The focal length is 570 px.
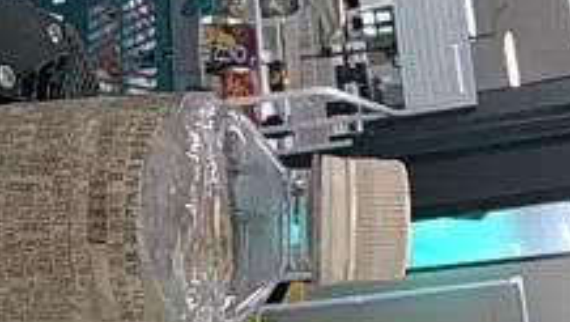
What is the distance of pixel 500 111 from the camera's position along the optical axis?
4.936 ft

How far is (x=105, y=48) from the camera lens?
0.593m

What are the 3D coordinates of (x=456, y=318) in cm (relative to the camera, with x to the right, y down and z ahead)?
(63.4, 58.1, 203.2)

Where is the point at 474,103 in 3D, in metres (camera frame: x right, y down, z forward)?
(0.514, -0.154, 1.537)

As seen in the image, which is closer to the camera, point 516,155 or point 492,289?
point 516,155

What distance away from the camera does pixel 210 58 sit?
1.678 metres

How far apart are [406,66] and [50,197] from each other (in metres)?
1.555

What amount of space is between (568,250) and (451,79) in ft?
3.354

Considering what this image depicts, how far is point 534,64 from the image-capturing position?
5297 mm

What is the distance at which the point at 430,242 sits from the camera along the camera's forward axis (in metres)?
2.228

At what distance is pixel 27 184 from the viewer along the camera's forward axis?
128 mm

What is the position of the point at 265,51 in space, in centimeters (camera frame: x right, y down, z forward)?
(-5.3, -30.4, 163.1)

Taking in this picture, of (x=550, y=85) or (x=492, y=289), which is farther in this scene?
(x=492, y=289)

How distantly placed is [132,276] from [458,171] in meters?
1.453

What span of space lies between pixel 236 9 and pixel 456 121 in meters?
0.730

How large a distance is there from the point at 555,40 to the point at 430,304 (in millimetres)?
3542

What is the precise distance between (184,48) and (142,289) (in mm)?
467

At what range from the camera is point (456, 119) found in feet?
5.016

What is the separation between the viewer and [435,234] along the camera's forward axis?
223.1 cm

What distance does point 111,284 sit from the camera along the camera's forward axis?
123 millimetres
